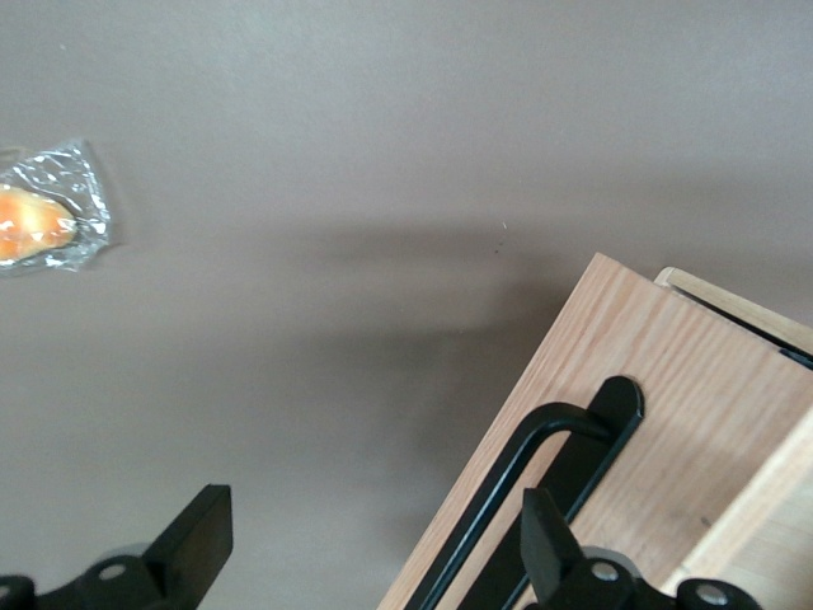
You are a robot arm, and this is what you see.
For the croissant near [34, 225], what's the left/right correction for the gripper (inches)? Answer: left 10.1 in
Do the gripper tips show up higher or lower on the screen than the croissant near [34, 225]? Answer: lower
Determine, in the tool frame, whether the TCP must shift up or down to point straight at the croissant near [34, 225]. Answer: up
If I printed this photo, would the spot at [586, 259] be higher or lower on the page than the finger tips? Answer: higher
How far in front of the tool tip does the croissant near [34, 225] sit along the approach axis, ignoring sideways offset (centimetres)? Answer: 20.7 cm
